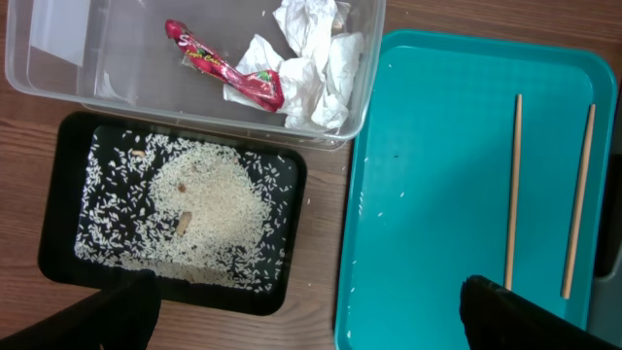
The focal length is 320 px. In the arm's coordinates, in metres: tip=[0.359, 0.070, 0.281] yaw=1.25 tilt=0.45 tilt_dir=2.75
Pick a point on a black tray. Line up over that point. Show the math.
Black tray: at (63, 267)
Spot straight below the gripper: (302, 202)
Error right in the picture: about -0.283 m
Error up in the picture: about -0.081 m
Picture right, in the arm's axes = (cos(yaw), sin(yaw)) = (cos(1.25), sin(1.25)) = (0.315, 0.949)
Picture up, in the arm's axes = (-sin(yaw), cos(yaw)) = (-0.949, 0.315)
Move = error right * picture right + error up * picture up = -0.283 * (0.315, 0.949) + (-0.081) * (-0.949, 0.315) = (-0.012, -0.294) m
Goal = tip + move = (0.359, 0.070) + (-0.012, -0.294) = (0.347, -0.224) m
Length of the move = sqrt((-0.012)^2 + (-0.294)^2) = 0.294 m
Already lined up (within 0.02 m)? 0.294 >= 0.02, so no
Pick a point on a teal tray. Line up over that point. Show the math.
Teal tray: at (426, 237)
Spot straight below the gripper: (302, 202)
Error right in the picture: about 0.151 m
Error up in the picture: about -0.042 m
Picture right, in the arm's axes = (cos(yaw), sin(yaw)) = (cos(1.25), sin(1.25)) = (0.315, 0.949)
Picture up, in the arm's axes = (-sin(yaw), cos(yaw)) = (-0.949, 0.315)
Move = error right * picture right + error up * picture up = 0.151 * (0.315, 0.949) + (-0.042) * (-0.949, 0.315) = (0.087, 0.130) m
Goal = tip + move = (0.359, 0.070) + (0.087, 0.130) = (0.446, 0.200) m
Length of the move = sqrt(0.087^2 + 0.130^2) = 0.156 m
Already lined up (within 0.02 m)? 0.156 >= 0.02, so no
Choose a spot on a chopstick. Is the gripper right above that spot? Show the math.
Chopstick: at (570, 254)
Spot straight below the gripper: (302, 202)
Error right in the picture: about 0.331 m
Error up in the picture: about -0.060 m
Picture right, in the arm's axes = (cos(yaw), sin(yaw)) = (cos(1.25), sin(1.25)) = (0.315, 0.949)
Picture up, in the arm's axes = (-sin(yaw), cos(yaw)) = (-0.949, 0.315)
Move = error right * picture right + error up * picture up = 0.331 * (0.315, 0.949) + (-0.060) * (-0.949, 0.315) = (0.161, 0.295) m
Goal = tip + move = (0.359, 0.070) + (0.161, 0.295) = (0.520, 0.365) m
Length of the move = sqrt(0.161^2 + 0.295^2) = 0.336 m
Lined up (within 0.02 m)? 0.336 >= 0.02, so no
